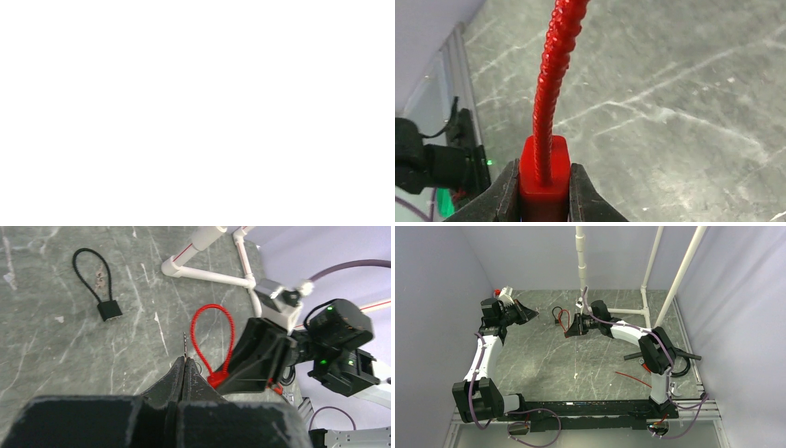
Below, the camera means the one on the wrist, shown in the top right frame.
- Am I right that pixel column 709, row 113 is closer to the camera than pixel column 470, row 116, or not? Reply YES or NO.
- YES
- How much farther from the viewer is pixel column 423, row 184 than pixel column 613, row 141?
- 3.7 in.
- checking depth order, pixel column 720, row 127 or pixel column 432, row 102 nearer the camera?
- Pixel column 720, row 127, I think.
